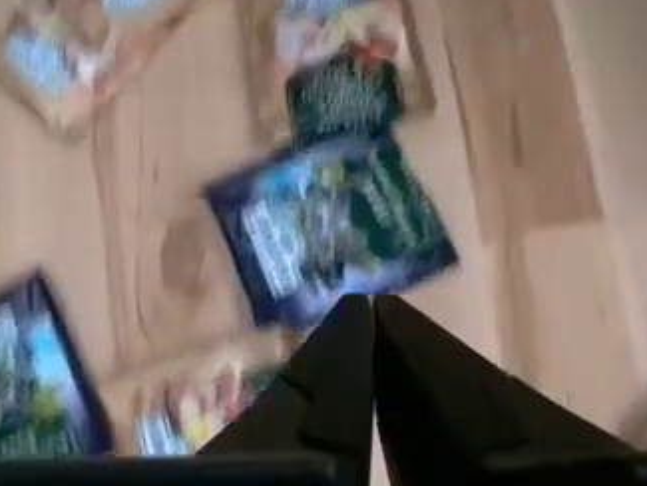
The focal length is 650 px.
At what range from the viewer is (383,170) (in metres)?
0.24

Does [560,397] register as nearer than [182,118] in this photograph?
Yes

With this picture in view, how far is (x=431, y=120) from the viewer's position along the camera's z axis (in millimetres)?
241

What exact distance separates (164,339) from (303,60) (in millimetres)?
117

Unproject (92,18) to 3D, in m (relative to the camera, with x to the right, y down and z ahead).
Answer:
(-0.093, -0.090, 0.253)

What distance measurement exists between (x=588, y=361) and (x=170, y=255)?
0.15 metres

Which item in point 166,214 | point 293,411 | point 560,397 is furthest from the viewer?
point 166,214

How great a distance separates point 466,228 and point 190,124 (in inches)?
4.44

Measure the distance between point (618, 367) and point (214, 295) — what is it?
14.3 cm

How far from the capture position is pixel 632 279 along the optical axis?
225mm

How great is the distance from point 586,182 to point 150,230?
0.16m

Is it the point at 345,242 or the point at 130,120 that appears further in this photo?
the point at 130,120

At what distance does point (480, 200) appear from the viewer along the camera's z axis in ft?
0.77

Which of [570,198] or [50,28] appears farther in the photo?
[50,28]

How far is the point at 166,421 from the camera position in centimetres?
22.9

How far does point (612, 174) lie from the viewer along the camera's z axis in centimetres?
23.1

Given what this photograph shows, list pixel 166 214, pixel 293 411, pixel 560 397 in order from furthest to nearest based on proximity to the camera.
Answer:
pixel 166 214 > pixel 560 397 > pixel 293 411

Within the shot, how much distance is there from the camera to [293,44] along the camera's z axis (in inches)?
9.67

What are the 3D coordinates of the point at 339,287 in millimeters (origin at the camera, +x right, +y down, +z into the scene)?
(6, 16, 229)

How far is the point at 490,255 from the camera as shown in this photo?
0.23 m

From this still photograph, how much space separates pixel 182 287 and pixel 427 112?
11.2 centimetres

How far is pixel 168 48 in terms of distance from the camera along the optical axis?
25.6cm

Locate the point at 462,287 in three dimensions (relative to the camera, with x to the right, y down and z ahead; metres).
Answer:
(0.049, 0.016, 0.230)
